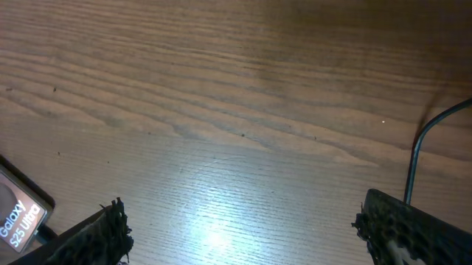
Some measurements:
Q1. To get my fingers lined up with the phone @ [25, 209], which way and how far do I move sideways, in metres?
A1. left by 0.249 m

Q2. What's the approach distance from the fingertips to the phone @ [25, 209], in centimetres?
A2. approx. 14.4 cm

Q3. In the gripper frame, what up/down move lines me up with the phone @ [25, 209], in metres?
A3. down by 0.131 m

